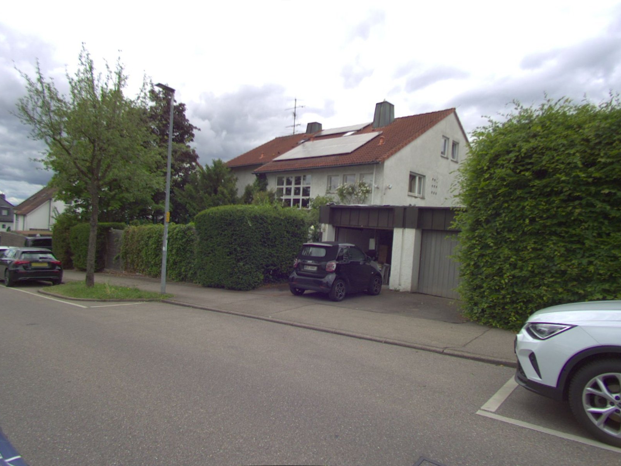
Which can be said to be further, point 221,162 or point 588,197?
point 221,162

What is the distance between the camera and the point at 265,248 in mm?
12502

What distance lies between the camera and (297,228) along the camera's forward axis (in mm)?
13578

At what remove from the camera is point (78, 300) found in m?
10.7

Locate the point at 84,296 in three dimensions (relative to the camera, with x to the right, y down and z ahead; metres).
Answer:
(-6.71, 1.82, 11.16)

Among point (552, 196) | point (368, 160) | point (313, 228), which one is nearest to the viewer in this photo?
point (552, 196)

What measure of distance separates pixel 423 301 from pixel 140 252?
41.4 ft

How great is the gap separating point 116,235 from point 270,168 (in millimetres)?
9241

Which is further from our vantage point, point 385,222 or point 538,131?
point 385,222

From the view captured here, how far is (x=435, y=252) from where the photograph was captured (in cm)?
1254

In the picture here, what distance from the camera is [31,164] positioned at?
1246 cm

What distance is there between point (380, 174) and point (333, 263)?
8.60 m

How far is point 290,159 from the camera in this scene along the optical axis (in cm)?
2284

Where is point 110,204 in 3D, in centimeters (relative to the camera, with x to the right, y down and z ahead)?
(-1101, -150, 2070)

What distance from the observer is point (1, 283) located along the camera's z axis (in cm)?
1435

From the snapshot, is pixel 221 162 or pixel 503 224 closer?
pixel 503 224

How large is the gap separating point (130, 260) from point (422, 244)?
42.7ft

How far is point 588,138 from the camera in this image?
7.09 m

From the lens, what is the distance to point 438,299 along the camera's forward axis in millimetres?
11876

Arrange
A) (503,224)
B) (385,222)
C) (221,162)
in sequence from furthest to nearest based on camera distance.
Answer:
(221,162) → (385,222) → (503,224)

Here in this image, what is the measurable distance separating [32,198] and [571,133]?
71.3 metres

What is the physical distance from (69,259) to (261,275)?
15.6m

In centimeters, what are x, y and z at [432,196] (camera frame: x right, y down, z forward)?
(659, -191, 2143)
